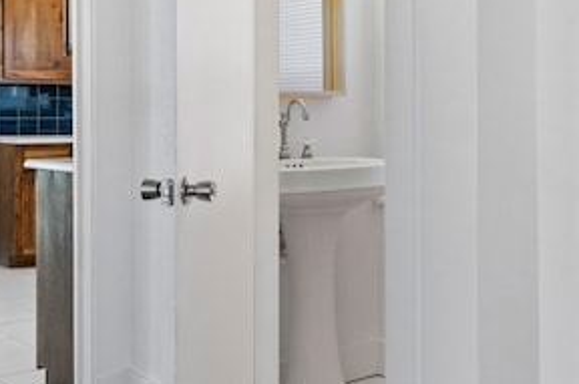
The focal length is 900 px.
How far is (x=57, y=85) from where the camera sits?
22.4 feet

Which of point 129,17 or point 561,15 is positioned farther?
point 129,17

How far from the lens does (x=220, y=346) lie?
7.57ft

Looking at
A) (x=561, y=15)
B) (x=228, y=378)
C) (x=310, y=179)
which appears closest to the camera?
(x=561, y=15)

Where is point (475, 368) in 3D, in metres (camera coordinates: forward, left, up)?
(1.82, -0.37, -0.35)

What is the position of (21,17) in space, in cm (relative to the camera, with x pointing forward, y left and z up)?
(626, 186, 122)

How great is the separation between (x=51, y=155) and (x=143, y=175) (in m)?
3.28

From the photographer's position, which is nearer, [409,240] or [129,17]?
[409,240]

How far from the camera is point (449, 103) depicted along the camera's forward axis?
1.84 meters

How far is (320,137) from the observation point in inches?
148

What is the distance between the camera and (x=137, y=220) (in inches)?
122

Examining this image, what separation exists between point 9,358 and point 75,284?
1204 millimetres

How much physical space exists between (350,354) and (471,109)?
6.49 feet

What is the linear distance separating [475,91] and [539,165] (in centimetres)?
25

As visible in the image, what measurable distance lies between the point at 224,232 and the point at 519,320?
0.79 meters

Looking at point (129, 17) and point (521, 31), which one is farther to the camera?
point (129, 17)

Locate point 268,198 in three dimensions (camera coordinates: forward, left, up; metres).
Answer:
(2.62, 0.06, -0.02)

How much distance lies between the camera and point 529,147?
6.13 ft

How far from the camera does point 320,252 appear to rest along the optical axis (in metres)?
3.17

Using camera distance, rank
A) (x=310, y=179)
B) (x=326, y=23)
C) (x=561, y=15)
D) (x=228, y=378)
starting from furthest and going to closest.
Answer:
(x=326, y=23), (x=310, y=179), (x=228, y=378), (x=561, y=15)

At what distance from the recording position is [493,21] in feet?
5.84

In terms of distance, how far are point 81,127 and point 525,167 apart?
168cm

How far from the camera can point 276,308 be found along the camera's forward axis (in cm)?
264
